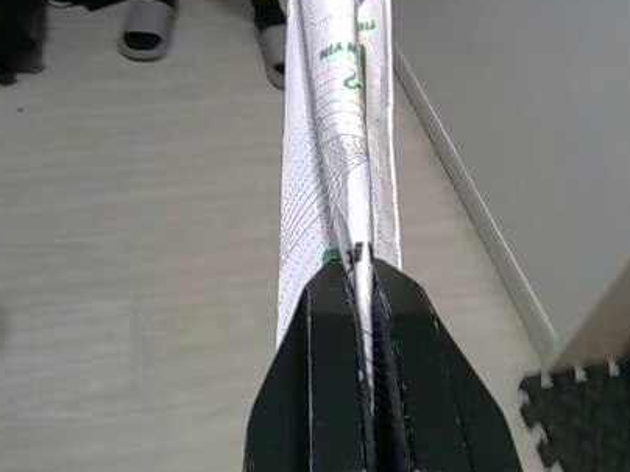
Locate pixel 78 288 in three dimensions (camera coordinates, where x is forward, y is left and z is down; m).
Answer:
(1.035, 0.386, 0.086)

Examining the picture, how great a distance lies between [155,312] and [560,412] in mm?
618

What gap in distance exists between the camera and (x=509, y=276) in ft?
3.359

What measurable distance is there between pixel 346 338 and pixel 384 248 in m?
0.038

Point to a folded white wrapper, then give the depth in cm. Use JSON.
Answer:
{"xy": [332, 64], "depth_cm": 12.4}

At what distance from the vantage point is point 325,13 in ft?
0.430

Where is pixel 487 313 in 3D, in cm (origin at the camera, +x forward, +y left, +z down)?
(103.0, -27.5, 12.3)

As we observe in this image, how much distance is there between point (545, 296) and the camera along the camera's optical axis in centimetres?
92.8

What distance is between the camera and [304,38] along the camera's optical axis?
0.140 m

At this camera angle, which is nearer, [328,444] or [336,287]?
[328,444]

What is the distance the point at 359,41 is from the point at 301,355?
77 mm

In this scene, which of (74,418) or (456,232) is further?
(456,232)

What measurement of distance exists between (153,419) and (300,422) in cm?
88.8

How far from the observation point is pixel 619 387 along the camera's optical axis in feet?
3.034

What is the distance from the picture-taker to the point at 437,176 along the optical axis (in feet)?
4.024

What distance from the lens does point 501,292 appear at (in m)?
1.053

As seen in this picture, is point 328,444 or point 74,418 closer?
point 328,444

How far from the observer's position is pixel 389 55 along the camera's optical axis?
15.1 centimetres
